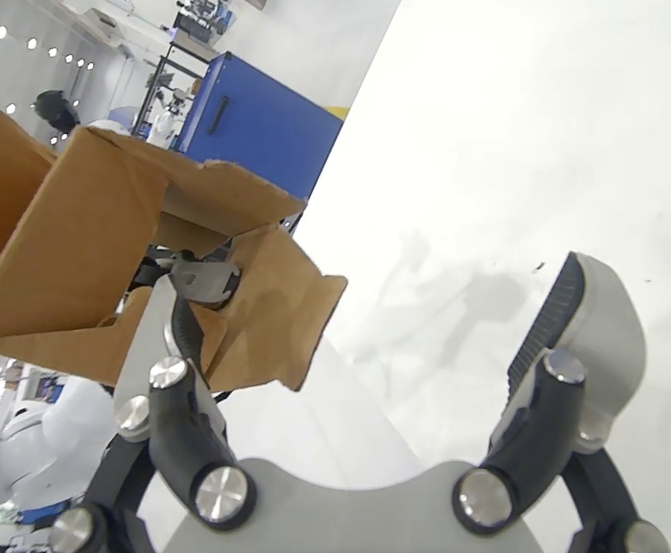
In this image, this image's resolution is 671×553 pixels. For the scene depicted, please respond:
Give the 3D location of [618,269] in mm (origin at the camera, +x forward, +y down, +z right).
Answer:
(244, -4, 204)

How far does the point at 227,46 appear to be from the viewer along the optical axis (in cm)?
537.4

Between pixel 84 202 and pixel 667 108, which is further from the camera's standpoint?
pixel 667 108

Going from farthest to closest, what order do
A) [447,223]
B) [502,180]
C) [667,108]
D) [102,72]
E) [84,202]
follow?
[102,72] → [447,223] → [502,180] → [667,108] → [84,202]

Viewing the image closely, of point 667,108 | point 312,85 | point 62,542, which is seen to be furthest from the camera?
point 312,85

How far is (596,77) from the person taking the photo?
292 millimetres

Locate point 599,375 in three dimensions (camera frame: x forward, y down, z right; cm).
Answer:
(7.5, 2.2, 5.8)

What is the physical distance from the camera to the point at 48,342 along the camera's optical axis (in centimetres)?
13.2

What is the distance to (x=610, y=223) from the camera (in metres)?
0.256

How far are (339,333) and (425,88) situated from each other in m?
0.359

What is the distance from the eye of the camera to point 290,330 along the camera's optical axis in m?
0.143

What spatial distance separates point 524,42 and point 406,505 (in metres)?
0.470

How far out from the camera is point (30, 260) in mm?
125

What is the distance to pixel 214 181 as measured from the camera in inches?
5.68

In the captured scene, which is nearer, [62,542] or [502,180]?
[62,542]

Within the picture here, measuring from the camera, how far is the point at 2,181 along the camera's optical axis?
14.1 cm

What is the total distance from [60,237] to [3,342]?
0.136ft

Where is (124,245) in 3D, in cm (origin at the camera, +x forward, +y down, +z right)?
(14.6, -1.2, -8.3)

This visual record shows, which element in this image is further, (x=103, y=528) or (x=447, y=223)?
(x=447, y=223)

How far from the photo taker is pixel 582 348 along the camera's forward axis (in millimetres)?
76

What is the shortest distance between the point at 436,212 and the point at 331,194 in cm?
24.6

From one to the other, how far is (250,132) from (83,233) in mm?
1227

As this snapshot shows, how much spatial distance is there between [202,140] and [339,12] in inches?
94.70
